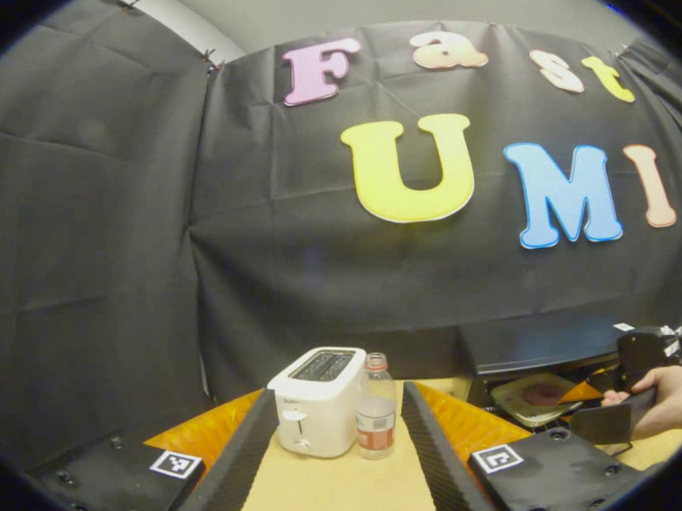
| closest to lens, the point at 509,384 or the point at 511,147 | The point at 509,384. |
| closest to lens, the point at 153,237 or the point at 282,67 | The point at 153,237. |
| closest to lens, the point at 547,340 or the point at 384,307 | The point at 547,340. |
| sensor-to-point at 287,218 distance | 0.765m. |
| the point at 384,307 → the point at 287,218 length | 0.375m. |
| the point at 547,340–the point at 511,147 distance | 0.577m. |
